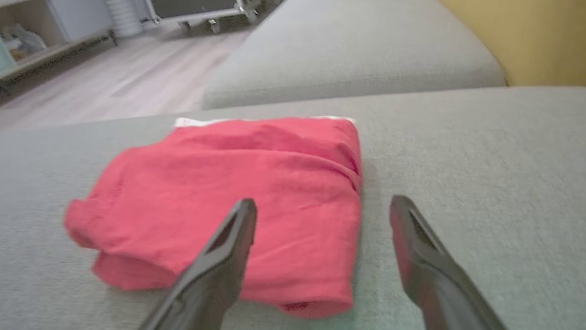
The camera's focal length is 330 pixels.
Operator: Depth estimate for pixel 418,265, please. Tell me briefly.
Robot: Roughly 7.8 centimetres.
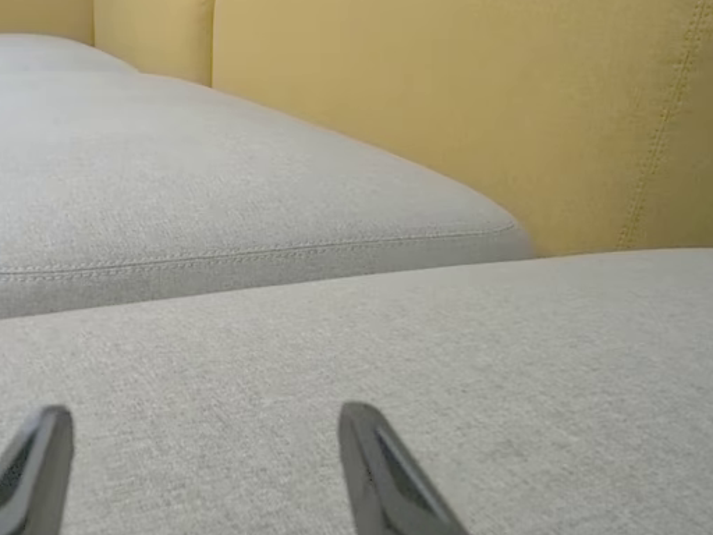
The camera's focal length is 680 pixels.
Operator: Depth estimate for pixel 359,14, please. Tell me briefly.
Robot: Roughly 101.5 centimetres.
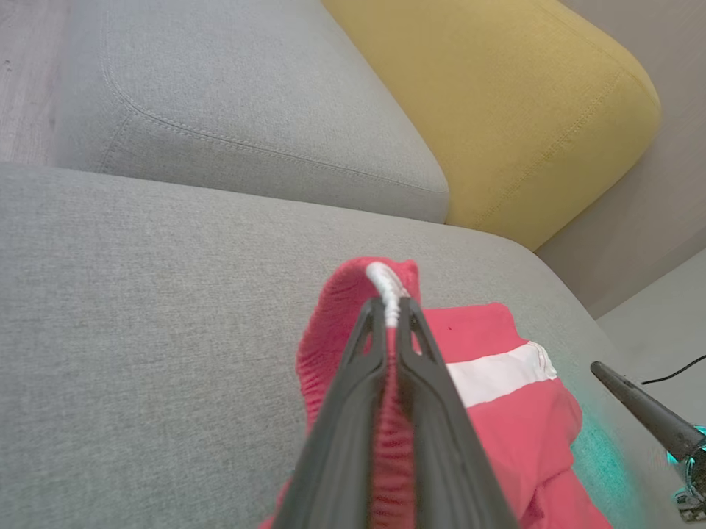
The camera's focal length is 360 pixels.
Operator: Depth estimate for pixel 437,106, please. Tell me briefly.
Robot: Roughly 76.6 centimetres.
